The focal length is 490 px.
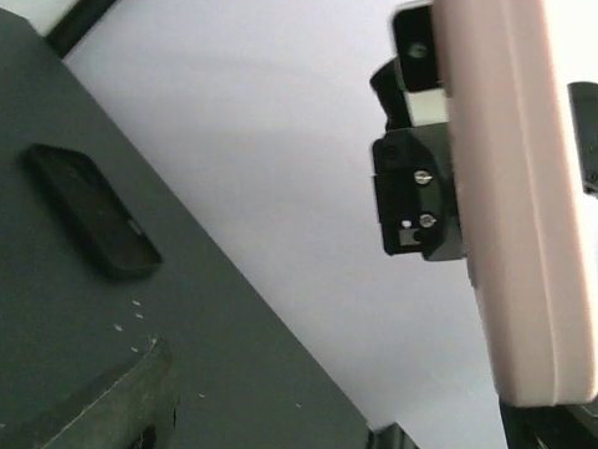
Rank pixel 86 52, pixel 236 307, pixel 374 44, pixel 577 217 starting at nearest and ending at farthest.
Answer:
1. pixel 577 217
2. pixel 236 307
3. pixel 374 44
4. pixel 86 52

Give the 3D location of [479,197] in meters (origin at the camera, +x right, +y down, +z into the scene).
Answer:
(0.022, -0.003, 0.058)

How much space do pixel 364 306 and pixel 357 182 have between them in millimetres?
171

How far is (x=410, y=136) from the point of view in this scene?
0.24 m

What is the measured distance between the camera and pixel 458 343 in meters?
0.65

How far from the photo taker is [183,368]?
414 millimetres

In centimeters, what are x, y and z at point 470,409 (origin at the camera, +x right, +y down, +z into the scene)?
(23.3, 25.1, 65.4)

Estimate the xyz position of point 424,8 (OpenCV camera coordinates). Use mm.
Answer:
(60, -104, 226)

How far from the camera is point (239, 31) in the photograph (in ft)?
2.25

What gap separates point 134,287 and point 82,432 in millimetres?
391

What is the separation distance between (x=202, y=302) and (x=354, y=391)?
0.956ft

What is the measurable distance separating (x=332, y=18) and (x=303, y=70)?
0.08 metres

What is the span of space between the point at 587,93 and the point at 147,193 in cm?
46.9

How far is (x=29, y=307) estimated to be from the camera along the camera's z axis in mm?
333

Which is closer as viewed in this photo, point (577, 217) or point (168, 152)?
point (577, 217)

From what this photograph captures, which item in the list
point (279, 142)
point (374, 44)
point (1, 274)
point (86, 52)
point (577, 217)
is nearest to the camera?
point (577, 217)

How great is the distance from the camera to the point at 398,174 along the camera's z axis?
257 mm

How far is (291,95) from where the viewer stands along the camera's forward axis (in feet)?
2.21

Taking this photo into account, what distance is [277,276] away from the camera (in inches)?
27.52

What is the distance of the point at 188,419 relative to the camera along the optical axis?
377 millimetres

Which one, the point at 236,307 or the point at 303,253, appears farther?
the point at 303,253

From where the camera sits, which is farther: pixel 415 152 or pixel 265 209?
pixel 265 209

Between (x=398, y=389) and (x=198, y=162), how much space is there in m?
0.43
